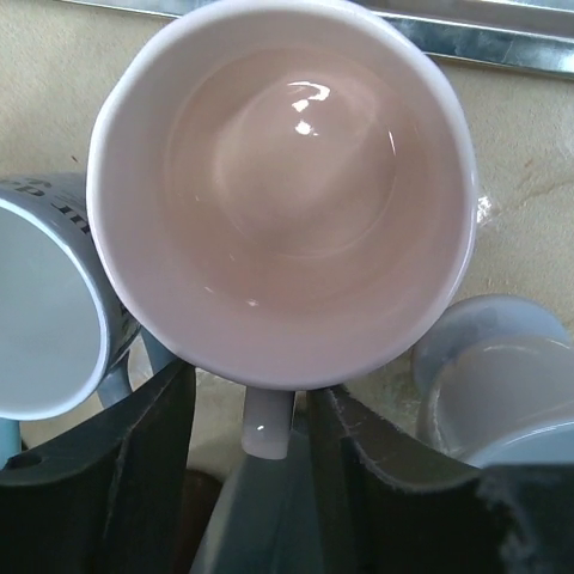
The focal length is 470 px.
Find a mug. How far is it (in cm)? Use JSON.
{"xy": [282, 323], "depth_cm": 13.9}
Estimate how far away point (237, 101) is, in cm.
16.7
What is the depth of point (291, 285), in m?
0.162
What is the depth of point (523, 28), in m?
0.152
